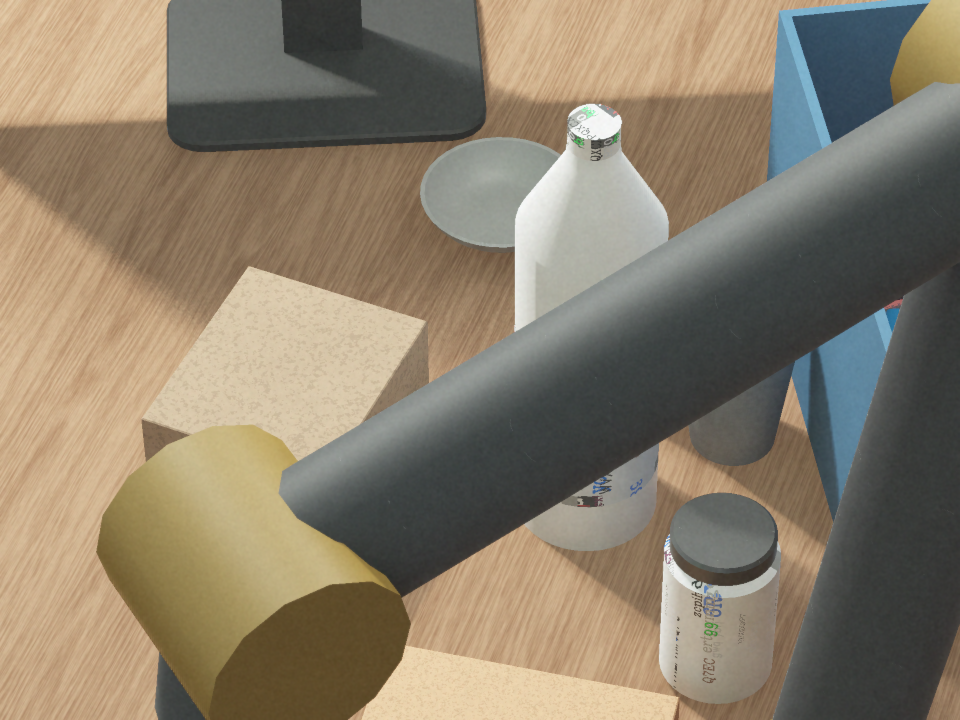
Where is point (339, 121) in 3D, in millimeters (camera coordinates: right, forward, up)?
(-96, 2415, 163)

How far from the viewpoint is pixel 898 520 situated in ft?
5.512

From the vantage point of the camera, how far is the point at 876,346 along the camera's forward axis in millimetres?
1986

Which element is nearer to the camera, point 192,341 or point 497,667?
point 497,667

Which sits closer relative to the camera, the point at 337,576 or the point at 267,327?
the point at 337,576

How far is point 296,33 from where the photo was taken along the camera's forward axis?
8.049ft

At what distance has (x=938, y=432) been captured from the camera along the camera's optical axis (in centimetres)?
164.2

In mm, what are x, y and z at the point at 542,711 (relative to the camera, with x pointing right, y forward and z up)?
(36, 2030, -202)

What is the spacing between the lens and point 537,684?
80.48 inches

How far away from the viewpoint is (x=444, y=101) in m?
2.428

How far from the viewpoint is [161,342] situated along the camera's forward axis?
7.480 ft

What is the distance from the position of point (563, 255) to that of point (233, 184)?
0.457 metres

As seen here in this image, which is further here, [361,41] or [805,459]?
[361,41]

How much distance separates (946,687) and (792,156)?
343 mm

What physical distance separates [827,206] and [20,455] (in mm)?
826

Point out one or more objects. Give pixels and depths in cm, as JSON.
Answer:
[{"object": "jar", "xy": [719, 598], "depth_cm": 199.3}]

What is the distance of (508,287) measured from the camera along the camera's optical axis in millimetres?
2314

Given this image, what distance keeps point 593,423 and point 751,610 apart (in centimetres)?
52.0
